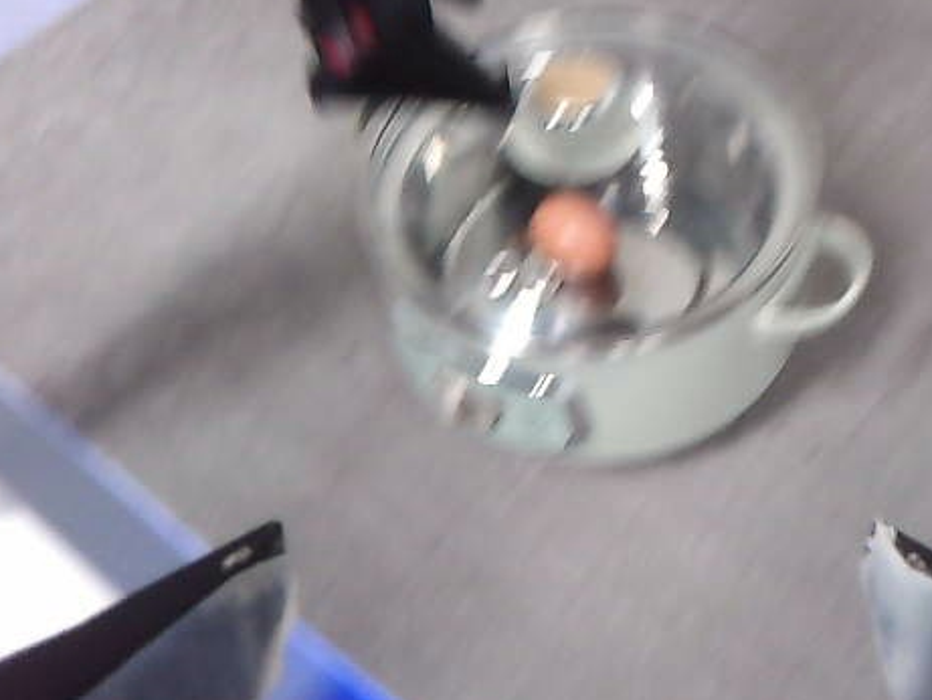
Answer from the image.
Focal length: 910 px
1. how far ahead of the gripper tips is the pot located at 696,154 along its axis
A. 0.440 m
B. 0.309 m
A. 0.440 m
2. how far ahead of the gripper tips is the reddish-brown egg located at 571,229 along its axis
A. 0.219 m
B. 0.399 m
B. 0.399 m
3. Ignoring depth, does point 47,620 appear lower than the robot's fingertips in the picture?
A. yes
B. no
A. yes
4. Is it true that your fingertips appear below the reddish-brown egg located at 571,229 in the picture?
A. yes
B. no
A. yes
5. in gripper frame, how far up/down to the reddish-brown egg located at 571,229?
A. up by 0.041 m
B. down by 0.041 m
B. down by 0.041 m
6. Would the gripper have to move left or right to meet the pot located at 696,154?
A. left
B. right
B. right
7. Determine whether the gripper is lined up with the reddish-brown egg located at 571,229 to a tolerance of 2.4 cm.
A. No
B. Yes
A. No
